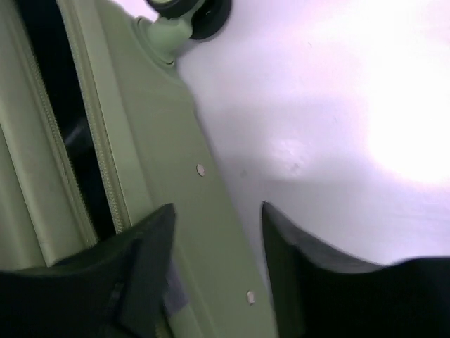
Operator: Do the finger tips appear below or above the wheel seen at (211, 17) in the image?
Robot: The finger tips appear below the wheel seen at (211, 17) in the image.
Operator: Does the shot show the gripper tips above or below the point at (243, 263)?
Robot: In the shot, the gripper tips are above the point at (243, 263).
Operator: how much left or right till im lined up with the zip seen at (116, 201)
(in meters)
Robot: It's 0.043 m left.
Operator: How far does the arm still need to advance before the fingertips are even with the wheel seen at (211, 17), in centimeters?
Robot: Close to 18.3 cm.
